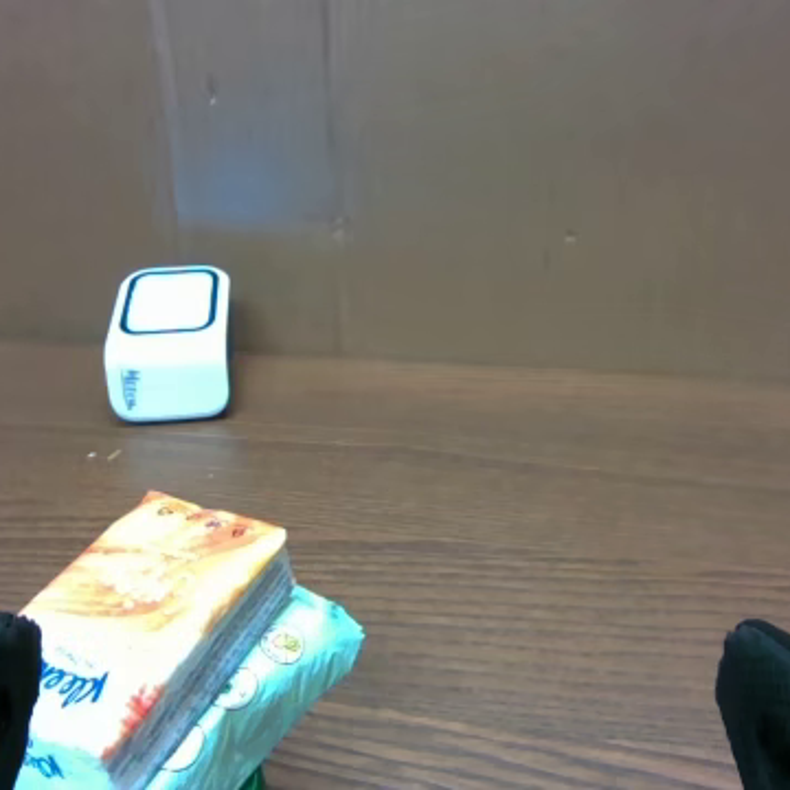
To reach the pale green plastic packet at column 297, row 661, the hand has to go left.
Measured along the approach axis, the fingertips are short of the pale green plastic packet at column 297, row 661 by 7.6 cm.
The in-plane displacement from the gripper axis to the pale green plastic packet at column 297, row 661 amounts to 2.4 cm left and 7.8 cm down.
